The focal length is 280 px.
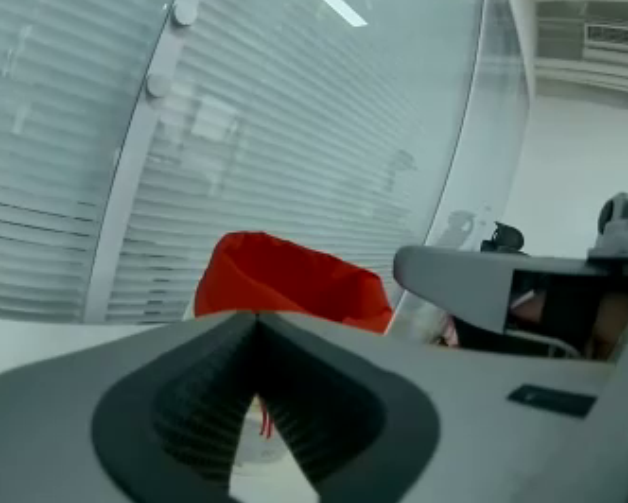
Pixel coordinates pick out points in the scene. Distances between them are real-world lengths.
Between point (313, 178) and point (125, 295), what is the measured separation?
395mm

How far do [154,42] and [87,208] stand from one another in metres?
0.23

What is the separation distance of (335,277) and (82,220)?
0.32 m

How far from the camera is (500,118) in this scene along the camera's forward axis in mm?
1517

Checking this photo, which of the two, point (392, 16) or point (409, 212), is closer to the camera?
point (392, 16)

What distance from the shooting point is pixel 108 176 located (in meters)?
0.29

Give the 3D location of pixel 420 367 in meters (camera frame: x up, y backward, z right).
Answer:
(-0.031, -0.077, 0.028)

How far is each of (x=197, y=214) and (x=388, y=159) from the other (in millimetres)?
537

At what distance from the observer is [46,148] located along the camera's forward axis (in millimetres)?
219

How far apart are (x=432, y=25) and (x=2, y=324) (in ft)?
3.73

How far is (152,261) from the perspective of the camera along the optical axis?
15.24 inches

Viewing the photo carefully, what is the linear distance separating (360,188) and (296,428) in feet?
2.10

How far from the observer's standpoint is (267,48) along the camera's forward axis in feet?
1.16

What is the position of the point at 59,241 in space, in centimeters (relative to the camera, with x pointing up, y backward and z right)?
(-0.8, -27.8, -31.5)

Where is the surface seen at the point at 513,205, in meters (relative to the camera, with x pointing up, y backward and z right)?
(0.346, -2.666, 1.993)

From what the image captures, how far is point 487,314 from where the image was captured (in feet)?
0.37

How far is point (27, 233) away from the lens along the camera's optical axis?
0.24 meters

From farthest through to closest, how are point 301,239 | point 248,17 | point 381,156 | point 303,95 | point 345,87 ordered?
point 381,156
point 301,239
point 345,87
point 303,95
point 248,17

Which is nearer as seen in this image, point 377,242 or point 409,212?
point 377,242

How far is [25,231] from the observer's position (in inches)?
9.50

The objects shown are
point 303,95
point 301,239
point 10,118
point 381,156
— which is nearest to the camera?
point 10,118

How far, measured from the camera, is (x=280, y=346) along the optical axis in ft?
0.33
